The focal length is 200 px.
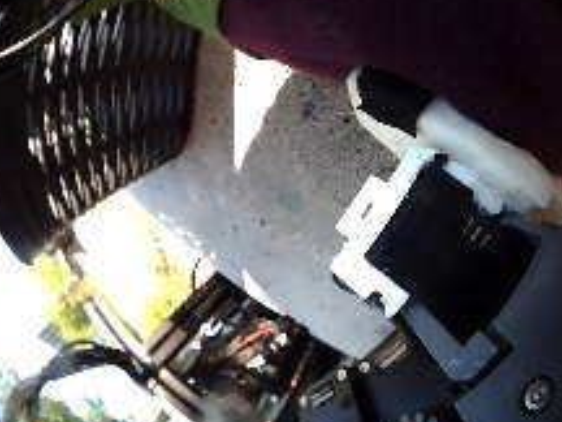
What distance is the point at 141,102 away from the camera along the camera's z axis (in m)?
0.094

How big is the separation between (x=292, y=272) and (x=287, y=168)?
98mm

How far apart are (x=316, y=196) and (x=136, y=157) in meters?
0.122

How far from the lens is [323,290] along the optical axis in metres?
0.168

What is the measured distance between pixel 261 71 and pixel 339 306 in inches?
7.68

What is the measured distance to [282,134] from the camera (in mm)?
114

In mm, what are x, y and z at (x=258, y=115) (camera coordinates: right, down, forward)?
(-14, -59, 115)

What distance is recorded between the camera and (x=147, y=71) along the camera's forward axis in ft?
0.276

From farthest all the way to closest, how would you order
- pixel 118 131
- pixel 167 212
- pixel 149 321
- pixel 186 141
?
pixel 149 321 > pixel 167 212 > pixel 186 141 > pixel 118 131

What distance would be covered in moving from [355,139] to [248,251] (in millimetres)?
145

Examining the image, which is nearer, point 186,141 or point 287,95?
point 287,95

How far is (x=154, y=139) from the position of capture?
4.67 inches

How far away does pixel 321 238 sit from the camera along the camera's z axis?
0.139m

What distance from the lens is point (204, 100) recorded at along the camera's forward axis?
0.129m

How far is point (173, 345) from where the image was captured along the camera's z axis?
23.5 centimetres

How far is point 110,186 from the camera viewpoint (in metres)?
0.103

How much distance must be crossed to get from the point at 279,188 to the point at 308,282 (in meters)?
0.093

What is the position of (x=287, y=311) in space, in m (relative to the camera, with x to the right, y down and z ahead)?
(0.007, 0.123, 0.224)

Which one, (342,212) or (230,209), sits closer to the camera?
(342,212)

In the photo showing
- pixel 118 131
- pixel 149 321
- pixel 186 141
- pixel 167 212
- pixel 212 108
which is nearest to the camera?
pixel 118 131

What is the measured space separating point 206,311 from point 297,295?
0.195 meters

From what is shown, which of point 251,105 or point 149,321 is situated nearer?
point 251,105

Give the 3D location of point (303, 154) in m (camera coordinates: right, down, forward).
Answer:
(0.013, -0.033, 0.115)
